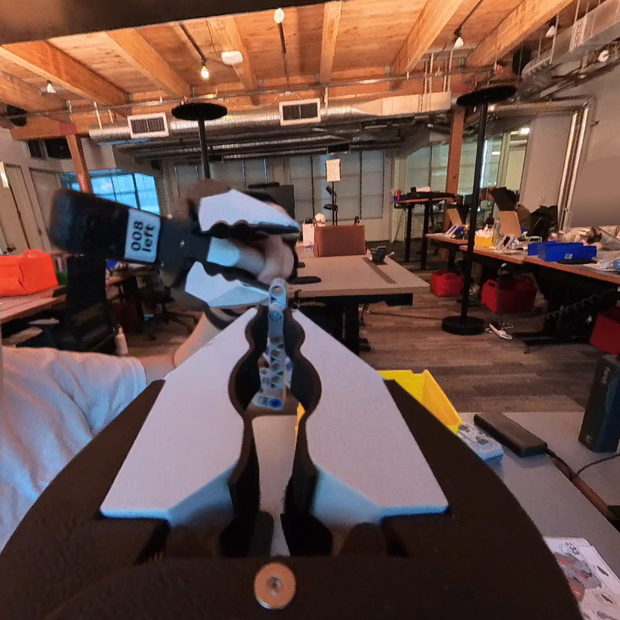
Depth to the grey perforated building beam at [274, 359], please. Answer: 0.149m
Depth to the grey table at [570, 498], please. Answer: 0.576m
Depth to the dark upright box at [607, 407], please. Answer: 0.661m
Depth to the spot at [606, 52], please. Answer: 4.781m
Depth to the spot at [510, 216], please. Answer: 3.412m
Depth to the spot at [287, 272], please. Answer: 0.308m
